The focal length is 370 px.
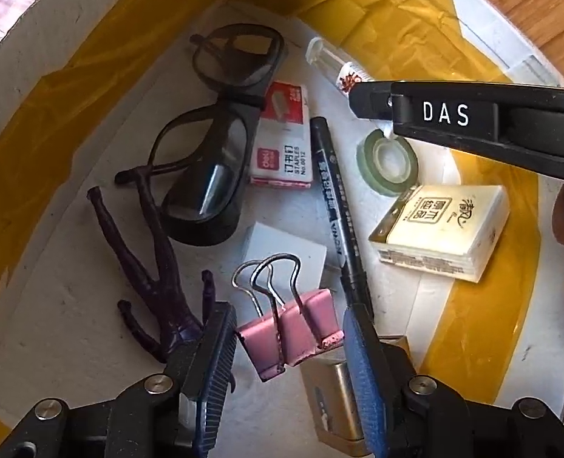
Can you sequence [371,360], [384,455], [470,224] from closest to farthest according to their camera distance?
[384,455] → [371,360] → [470,224]

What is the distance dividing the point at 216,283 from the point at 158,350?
46 mm

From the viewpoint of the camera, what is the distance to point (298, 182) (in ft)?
0.683

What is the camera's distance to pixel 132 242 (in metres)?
0.178

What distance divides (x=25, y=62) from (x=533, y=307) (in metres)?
0.226

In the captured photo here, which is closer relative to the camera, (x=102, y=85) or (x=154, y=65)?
(x=102, y=85)

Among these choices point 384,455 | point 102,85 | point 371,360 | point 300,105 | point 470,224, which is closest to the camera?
point 384,455

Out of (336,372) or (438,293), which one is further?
(438,293)

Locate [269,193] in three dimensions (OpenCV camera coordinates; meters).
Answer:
(-0.007, -0.020, 0.215)

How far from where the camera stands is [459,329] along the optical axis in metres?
0.191

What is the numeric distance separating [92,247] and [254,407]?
0.117 metres

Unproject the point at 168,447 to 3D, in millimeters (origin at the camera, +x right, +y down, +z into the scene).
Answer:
(-23, 45, 64)

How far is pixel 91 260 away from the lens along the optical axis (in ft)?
0.551

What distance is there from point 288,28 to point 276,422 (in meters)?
0.250

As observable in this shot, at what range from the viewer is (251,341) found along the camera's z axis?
0.119 metres

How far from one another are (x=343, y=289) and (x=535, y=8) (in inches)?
21.58

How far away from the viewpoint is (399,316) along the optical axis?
0.231 m

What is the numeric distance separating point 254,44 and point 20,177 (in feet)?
0.556

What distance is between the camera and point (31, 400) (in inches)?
5.46

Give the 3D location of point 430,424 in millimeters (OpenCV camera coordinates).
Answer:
(30, 40, 63)

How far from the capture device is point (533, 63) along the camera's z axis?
181 mm

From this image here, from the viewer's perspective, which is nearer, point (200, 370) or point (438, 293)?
point (200, 370)

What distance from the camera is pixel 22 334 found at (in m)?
0.145
